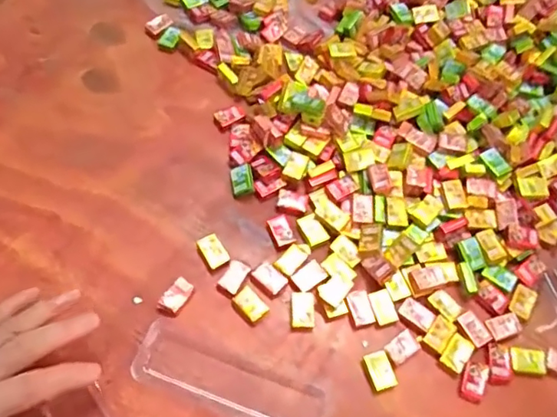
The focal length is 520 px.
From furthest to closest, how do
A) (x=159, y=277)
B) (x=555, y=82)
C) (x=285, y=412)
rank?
(x=555, y=82), (x=159, y=277), (x=285, y=412)

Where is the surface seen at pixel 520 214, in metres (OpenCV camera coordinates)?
(0.198, 0.005, 0.425)

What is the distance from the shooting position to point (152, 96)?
0.474m

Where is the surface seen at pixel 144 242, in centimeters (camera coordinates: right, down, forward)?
(-10.6, 2.7, 41.3)

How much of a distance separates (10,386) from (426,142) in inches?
14.09

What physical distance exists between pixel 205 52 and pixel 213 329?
26.6 cm

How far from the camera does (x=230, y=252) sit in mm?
410

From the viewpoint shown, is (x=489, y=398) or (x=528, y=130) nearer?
(x=489, y=398)

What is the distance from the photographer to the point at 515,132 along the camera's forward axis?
45.6cm

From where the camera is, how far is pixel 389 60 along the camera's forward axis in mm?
515

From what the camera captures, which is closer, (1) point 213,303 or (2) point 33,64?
(1) point 213,303

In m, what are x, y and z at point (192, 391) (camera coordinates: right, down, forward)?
(-0.059, 0.126, 0.358)

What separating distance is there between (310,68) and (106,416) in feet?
1.120

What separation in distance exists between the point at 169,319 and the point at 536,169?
329 mm

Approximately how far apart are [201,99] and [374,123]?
160mm

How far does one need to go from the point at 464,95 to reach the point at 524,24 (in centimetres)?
12.2

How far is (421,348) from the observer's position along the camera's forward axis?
38.3 cm

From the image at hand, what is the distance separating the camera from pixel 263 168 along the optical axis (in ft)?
1.434

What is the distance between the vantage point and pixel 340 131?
44.7 cm

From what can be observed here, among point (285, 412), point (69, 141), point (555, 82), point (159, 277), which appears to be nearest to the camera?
point (285, 412)

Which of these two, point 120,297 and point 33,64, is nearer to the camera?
point 120,297

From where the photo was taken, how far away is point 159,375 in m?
0.360

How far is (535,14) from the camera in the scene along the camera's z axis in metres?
0.542
